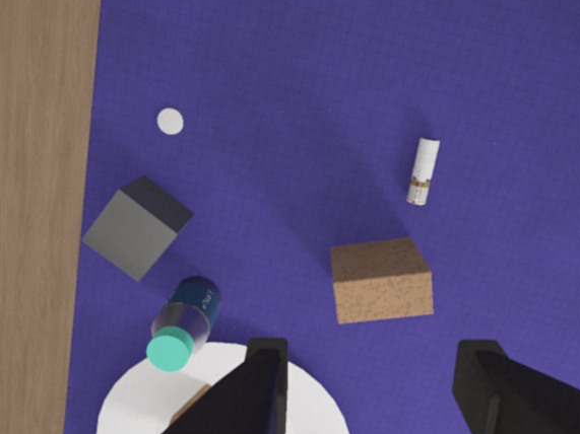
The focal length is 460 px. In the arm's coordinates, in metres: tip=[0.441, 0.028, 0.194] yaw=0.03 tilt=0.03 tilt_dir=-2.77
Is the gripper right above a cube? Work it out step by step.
Cube: at (137, 226)
Going straight down, the gripper lands at: (334, 171)
Offset right in the picture ≈ -0.145 m
Offset up in the picture ≈ -0.032 m
Picture right, in the arm's axes = (cos(yaw), sin(yaw)) = (cos(0.03), sin(0.03)) = (1.000, 0.030)
Picture up, in the arm's axes = (-sin(yaw), cos(yaw)) = (-0.030, 1.000)
Move = offset right · picture right + offset up · picture up = -0.145 · (1.000, 0.030) + (-0.032) · (-0.030, 1.000) = (-0.144, -0.036) m
Goal = tip + move = (0.441, 0.028) + (-0.144, -0.036) = (0.297, -0.008) m
Distance to move = √((-0.144)² + (-0.036)²) = 0.148 m
Lined up (within 0.02 m)? 0.148 ≥ 0.02, so no
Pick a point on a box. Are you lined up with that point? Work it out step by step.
Box: at (380, 281)
Going straight down, the gripper lands at: (334, 171)
Offset right in the picture ≈ 0.030 m
Offset up in the picture ≈ -0.062 m
Picture right, in the arm's axes = (cos(yaw), sin(yaw)) = (cos(0.03), sin(0.03)) = (1.000, 0.030)
Picture up, in the arm's axes = (-sin(yaw), cos(yaw)) = (-0.030, 1.000)
Move = offset right · picture right + offset up · picture up = 0.030 · (1.000, 0.030) + (-0.062) · (-0.030, 1.000) = (0.032, -0.061) m
Goal = tip + move = (0.441, 0.028) + (0.032, -0.061) = (0.473, -0.033) m
Distance to move = √(0.032² + (-0.061)²) = 0.069 m
Lined up (within 0.02 m)? 0.069 ≥ 0.02, so no
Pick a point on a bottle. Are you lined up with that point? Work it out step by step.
Bottle: at (184, 323)
Going straight down, the gripper lands at: (334, 171)
Offset right in the picture ≈ -0.110 m
Offset up in the picture ≈ -0.100 m
Picture right, in the arm's axes = (cos(yaw), sin(yaw)) = (cos(0.03), sin(0.03)) = (1.000, 0.030)
Picture up, in the arm's axes = (-sin(yaw), cos(yaw)) = (-0.030, 1.000)
Move = offset right · picture right + offset up · picture up = -0.110 · (1.000, 0.030) + (-0.100) · (-0.030, 1.000) = (-0.107, -0.103) m
Goal = tip + move = (0.441, 0.028) + (-0.107, -0.103) = (0.334, -0.075) m
Distance to move = √((-0.107)² + (-0.103)²) = 0.149 m
Lined up (within 0.02 m)? 0.149 ≥ 0.02, so no
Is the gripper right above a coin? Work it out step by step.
Coin: at (170, 121)
Going straight down, the gripper lands at: (334, 171)
Offset right in the picture ≈ -0.129 m
Offset up in the picture ≈ 0.040 m
Picture right, in the arm's axes = (cos(yaw), sin(yaw)) = (cos(0.03), sin(0.03)) = (1.000, 0.030)
Picture up, in the arm's axes = (-sin(yaw), cos(yaw)) = (-0.030, 1.000)
Move = offset right · picture right + offset up · picture up = -0.129 · (1.000, 0.030) + 0.040 · (-0.030, 1.000) = (-0.130, 0.036) m
Goal = tip + move = (0.441, 0.028) + (-0.130, 0.036) = (0.311, 0.064) m
Distance to move = √((-0.130)² + 0.036²) = 0.135 m
Lined up (within 0.02 m)? 0.135 ≥ 0.02, so no
